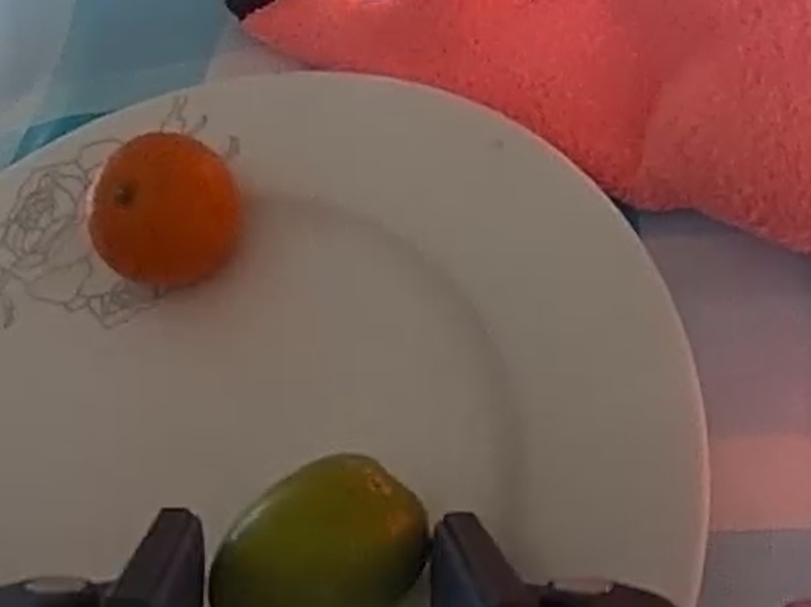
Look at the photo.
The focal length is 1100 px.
Would the orange located at (x=162, y=215) mostly fit inside a crop of the image's right half?
A. no
B. yes
Answer:
A
With only the camera's flash lighting them and equally reflective surfaces, which should I tell someone will look dimmer, the orange located at (x=162, y=215) or the green fruit located at (x=319, y=562)?
A. the green fruit
B. the orange
Answer:
B
If the robot grabbed at the view's centre and missed the orange located at (x=162, y=215), on which side of the orange located at (x=162, y=215) did that attempt land, left or right?
A. right
B. left
Answer:
A
